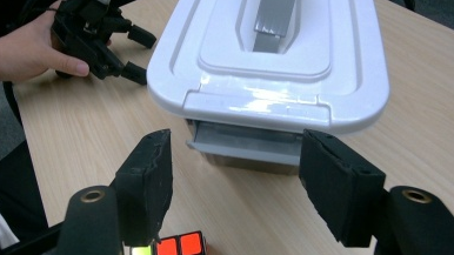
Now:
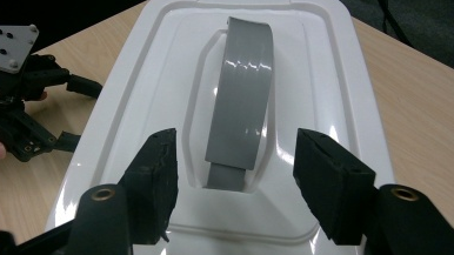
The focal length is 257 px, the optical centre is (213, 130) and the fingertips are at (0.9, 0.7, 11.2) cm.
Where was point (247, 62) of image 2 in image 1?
out of view
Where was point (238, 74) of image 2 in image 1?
out of view
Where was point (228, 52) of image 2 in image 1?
out of view
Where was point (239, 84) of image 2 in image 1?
out of view
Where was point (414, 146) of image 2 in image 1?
[417, 88]
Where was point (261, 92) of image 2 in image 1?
out of view
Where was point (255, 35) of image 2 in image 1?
out of view
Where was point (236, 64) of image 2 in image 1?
out of view
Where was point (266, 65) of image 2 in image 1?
out of view
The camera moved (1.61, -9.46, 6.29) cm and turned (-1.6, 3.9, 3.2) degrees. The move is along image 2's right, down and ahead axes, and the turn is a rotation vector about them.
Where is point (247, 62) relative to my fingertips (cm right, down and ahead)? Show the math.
In image 1: out of view, so can't triangulate
Estimated depth ≈ 13.0 cm
Right of the camera = (x - centre x) × depth / focal length = (247 - 213) × 13.0 / 257 = 1.7 cm
Down from the camera = (y - centre y) × depth / focal length = (62 - 130) × 13.0 / 257 = -3.4 cm
Offset = (right, down, depth) - fingertips = (1.7, -3.4, 13.0) - (0.9, 0.7, 11.2) = (0.8, -4.1, 1.8) cm
Would closing now pinch that exact spot? no
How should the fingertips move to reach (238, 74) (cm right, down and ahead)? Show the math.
In image 1: out of view, so can't triangulate
Estimated depth ≈ 12.8 cm
Right of the camera = (x - centre x) × depth / focal length = (238 - 213) × 12.8 / 257 = 1.2 cm
Down from the camera = (y - centre y) × depth / focal length = (74 - 130) × 12.8 / 257 = -2.8 cm
Offset = (right, down, depth) - fingertips = (1.2, -2.8, 12.8) - (0.9, 0.7, 11.2) = (0.3, -3.5, 1.6) cm
Would closing now pinch that exact spot? no
